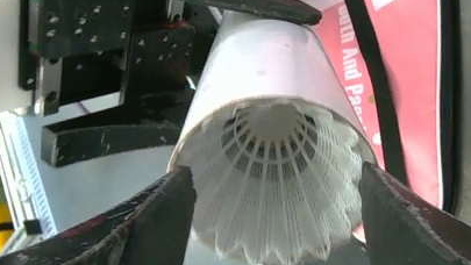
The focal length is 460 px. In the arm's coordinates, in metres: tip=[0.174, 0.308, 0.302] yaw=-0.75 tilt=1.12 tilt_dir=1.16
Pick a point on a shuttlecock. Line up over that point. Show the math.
Shuttlecock: at (276, 148)
Spot straight below the gripper: (317, 174)
Error right in the image ≈ -0.020 m
Error up in the image ≈ 0.010 m
Image right, in the arm's axes = (cos(yaw), sin(yaw)) = (cos(-0.75), sin(-0.75)) = (0.732, -0.682)
Image up, in the arm's axes = (-sin(yaw), cos(yaw)) = (0.682, 0.732)
Move = error right × image right + error up × image up = -0.020 × (0.732, -0.682) + 0.010 × (0.682, 0.732) = (-0.008, 0.021) m
Target = tip + move = (0.174, 0.308) + (-0.008, 0.021) = (0.166, 0.329) m
Length of the move = √((-0.008)² + 0.021²) = 0.022 m
Lined up before the move (within 0.02 m)? 0.022 ≥ 0.02, so no
